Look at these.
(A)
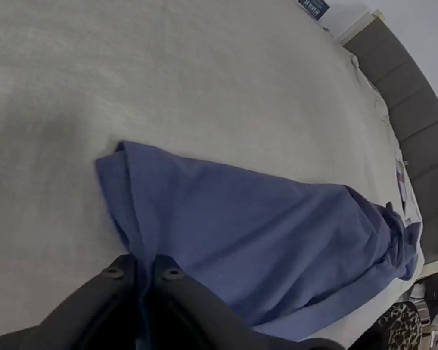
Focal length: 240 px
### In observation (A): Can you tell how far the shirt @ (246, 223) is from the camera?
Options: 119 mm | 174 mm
174 mm

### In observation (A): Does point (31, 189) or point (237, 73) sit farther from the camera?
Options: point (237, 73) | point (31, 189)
point (237, 73)

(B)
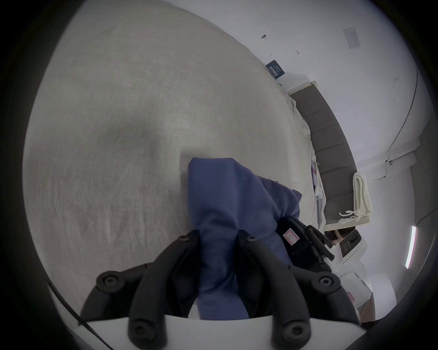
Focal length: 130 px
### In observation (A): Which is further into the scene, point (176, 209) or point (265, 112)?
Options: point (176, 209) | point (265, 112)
point (265, 112)

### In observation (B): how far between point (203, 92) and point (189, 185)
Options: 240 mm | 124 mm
124 mm

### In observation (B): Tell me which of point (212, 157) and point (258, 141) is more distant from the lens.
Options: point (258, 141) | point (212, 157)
point (258, 141)

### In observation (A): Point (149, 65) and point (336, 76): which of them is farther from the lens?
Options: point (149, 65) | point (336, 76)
point (336, 76)

